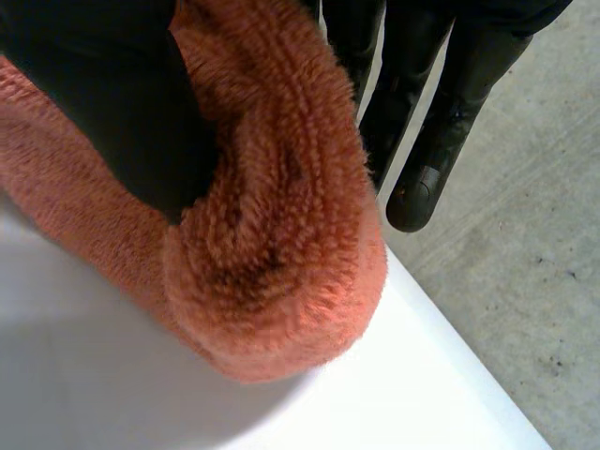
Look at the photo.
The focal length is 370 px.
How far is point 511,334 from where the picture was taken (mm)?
about 507 mm
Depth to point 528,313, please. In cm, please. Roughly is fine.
about 50 cm
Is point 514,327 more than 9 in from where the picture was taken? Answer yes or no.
yes
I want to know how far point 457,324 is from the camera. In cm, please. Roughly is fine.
about 54 cm
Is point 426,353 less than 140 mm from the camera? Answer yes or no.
no
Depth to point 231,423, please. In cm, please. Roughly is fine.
about 13 cm
